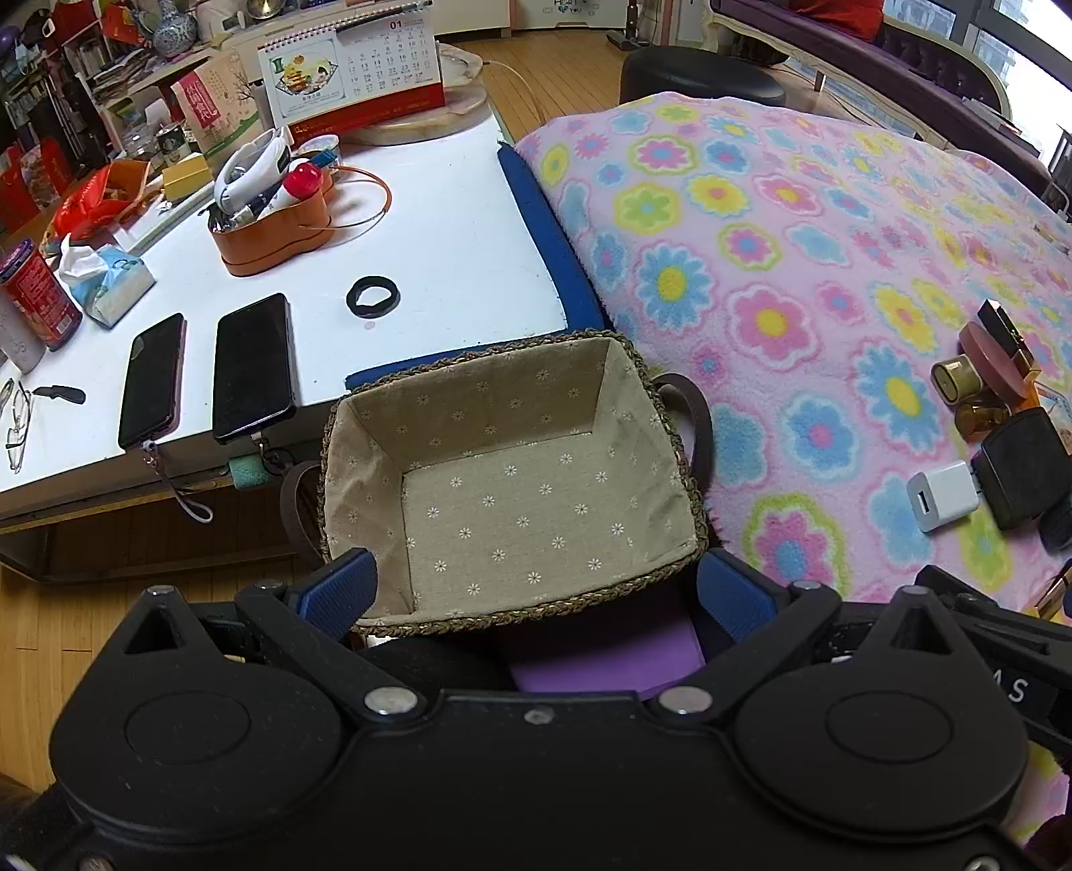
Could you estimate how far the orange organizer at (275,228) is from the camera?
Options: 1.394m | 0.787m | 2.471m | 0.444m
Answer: 0.444m
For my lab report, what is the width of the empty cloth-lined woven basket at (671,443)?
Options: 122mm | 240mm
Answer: 240mm
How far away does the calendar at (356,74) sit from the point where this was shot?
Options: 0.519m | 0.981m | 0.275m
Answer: 0.519m
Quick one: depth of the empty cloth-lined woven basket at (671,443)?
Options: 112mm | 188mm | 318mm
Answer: 318mm
